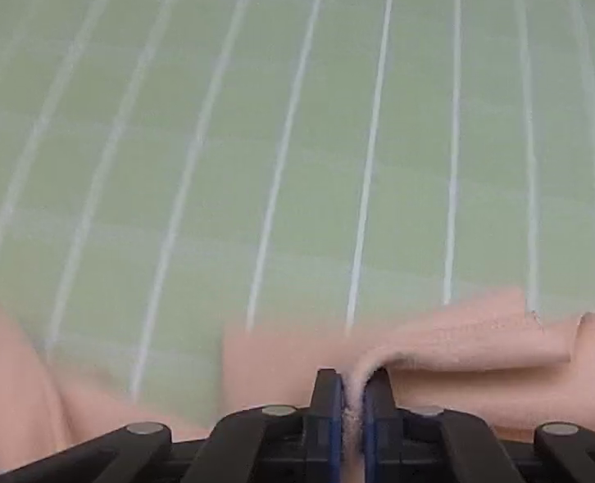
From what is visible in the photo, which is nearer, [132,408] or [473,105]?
[132,408]

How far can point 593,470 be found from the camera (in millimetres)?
75

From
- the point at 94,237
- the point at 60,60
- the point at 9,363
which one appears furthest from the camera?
the point at 60,60

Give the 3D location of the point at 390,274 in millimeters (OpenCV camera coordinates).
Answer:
(38, 14, 247)

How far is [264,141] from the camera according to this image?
27.0 centimetres

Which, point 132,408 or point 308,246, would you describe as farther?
point 308,246

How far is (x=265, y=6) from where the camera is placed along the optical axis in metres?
0.306

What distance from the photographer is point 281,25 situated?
0.301 metres

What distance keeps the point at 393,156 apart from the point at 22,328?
17.6 centimetres

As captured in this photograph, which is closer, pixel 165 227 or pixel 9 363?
pixel 9 363

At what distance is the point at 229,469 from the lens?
80mm

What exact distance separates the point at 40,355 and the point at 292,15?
0.206 m

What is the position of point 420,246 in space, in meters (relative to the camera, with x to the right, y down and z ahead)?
(0.052, 0.002, 0.253)

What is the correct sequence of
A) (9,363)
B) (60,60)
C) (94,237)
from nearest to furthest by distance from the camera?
(9,363) < (94,237) < (60,60)

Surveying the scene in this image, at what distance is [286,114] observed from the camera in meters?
0.277

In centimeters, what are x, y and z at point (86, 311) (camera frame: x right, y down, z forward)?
(-8.4, 2.8, 23.3)

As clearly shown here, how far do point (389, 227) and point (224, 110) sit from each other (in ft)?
0.305

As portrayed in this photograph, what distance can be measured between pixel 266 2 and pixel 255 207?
0.123m

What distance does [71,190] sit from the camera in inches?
10.03

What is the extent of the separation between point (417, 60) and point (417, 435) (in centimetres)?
23.5

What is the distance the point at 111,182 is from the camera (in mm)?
258

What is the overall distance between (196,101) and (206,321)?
10.5 cm

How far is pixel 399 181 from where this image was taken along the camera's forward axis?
26.6 centimetres
